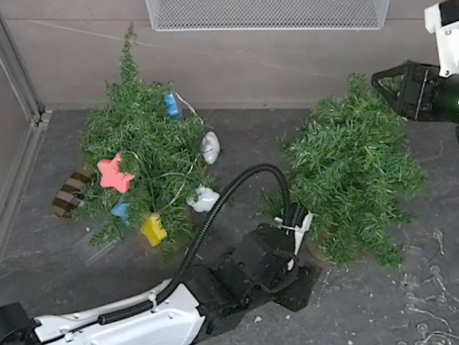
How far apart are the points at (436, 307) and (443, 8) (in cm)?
54.3
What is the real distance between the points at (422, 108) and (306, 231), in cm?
25.6
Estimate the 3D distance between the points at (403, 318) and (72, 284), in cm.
59.6
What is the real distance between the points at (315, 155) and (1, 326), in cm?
45.1
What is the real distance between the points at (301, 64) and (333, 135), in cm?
47.0
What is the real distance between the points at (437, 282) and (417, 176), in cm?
24.5
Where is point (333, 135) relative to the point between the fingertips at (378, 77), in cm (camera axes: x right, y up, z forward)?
-5.8, -7.7, 2.2
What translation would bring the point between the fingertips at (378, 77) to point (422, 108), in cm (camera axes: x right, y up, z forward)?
3.2, -4.8, -9.0
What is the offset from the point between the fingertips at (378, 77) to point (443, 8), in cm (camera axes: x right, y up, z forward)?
6.0, 7.2, -8.2
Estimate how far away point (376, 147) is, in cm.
76.6
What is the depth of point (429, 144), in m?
1.175
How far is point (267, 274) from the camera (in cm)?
65.0
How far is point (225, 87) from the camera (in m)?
1.201
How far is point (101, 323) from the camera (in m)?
0.487
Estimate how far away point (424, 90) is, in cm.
60.8
